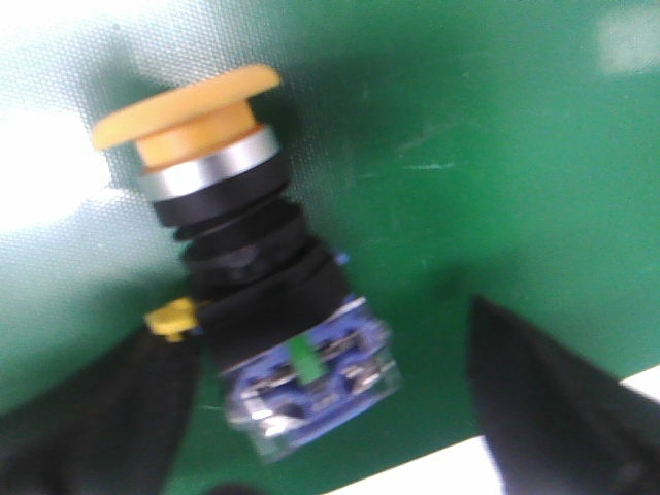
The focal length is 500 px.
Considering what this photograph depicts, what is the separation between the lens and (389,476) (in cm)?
17.2

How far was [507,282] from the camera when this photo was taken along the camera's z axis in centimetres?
13.5

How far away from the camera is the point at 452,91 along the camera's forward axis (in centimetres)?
12.4

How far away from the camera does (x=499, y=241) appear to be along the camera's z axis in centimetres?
13.3

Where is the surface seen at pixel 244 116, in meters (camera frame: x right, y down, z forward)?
(-0.016, -0.020, 0.094)

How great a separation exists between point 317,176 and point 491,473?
0.137 metres

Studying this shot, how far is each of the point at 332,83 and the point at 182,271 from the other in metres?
0.055

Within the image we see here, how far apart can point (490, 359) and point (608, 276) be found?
0.202 feet

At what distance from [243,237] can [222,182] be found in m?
0.011

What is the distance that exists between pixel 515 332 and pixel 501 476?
2.8cm

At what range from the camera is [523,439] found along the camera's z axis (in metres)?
0.089

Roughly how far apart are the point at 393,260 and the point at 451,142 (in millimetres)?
32

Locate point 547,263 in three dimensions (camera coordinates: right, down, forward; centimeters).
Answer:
(5.8, 1.1, 13.8)

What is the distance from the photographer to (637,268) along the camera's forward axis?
14.5 cm

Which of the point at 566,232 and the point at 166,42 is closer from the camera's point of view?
the point at 166,42

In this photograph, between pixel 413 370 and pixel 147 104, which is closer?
pixel 147 104

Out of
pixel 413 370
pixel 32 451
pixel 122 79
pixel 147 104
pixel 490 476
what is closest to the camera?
pixel 32 451

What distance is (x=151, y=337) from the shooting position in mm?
95

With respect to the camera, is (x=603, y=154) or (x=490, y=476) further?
(x=490, y=476)

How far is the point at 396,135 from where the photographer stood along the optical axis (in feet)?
0.399

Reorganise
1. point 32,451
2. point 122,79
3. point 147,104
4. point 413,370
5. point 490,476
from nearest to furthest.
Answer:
point 32,451, point 147,104, point 122,79, point 413,370, point 490,476

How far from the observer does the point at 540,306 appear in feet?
0.456

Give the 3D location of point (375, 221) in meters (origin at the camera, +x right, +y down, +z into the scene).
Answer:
(0.011, -0.001, 0.124)
